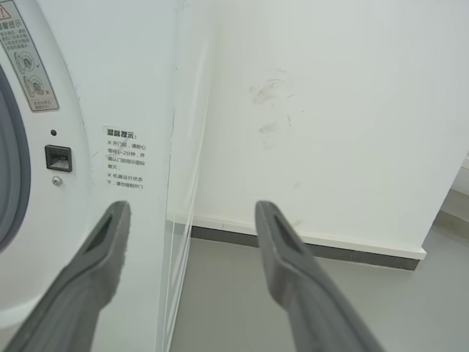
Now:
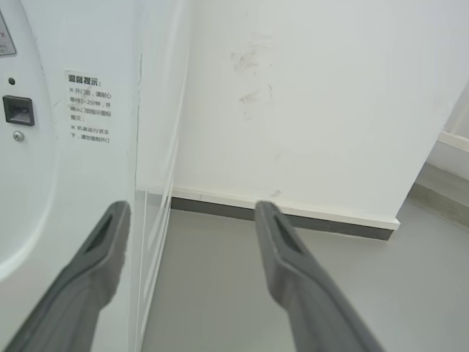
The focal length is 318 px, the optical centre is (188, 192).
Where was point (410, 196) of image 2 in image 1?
[435, 224]
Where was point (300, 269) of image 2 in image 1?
on the gripper
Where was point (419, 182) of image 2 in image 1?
[444, 209]
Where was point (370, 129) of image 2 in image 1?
[391, 158]
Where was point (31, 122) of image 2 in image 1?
[69, 169]
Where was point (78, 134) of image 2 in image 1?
[114, 181]
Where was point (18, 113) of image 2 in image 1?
[58, 160]
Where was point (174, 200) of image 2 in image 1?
[195, 228]
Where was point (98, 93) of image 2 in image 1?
[133, 145]
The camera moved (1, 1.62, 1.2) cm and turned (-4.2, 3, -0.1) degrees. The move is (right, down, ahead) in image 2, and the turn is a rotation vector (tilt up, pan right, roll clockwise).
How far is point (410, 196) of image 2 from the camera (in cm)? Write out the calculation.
In image 1: (435, 224)
Lens distortion: too large to triangulate
Depth by eye ≈ 125.3 cm
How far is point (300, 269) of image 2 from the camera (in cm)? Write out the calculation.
In image 1: it moves with the camera, so can't triangulate
Depth by eye ≈ 8.3 cm
